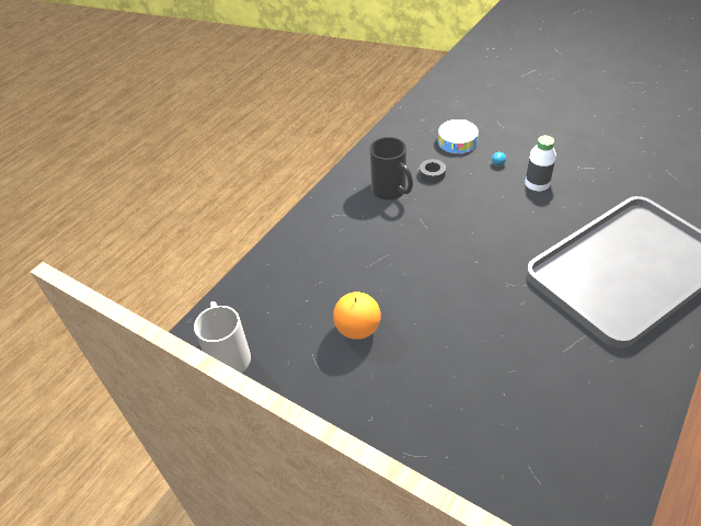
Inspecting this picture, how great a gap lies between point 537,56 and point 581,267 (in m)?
0.729

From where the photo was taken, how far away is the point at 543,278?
107.4 centimetres

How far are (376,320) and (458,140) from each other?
50.8 cm

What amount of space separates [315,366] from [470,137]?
61.7 centimetres

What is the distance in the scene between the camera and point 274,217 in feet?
8.535

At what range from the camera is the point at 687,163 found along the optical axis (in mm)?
1262

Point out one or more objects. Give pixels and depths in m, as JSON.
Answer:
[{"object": "bottle", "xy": [541, 164], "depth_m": 1.186}, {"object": "mug", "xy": [219, 328], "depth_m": 0.989}, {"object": "can", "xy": [458, 136], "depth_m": 1.312}]

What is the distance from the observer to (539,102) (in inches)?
56.72

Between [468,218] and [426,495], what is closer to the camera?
[426,495]

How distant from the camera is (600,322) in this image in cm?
100.4

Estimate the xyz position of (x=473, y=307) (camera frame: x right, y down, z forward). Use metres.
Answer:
(0.207, 0.074, 1.045)

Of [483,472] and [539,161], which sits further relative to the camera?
[539,161]

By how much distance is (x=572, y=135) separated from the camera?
1.349 metres

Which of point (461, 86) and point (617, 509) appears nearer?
point (617, 509)

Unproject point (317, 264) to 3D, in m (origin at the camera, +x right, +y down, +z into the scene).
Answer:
(-0.061, 0.003, 1.133)

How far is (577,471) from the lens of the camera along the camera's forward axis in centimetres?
84.3

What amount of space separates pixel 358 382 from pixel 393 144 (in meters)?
0.499

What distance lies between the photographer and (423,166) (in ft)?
4.192
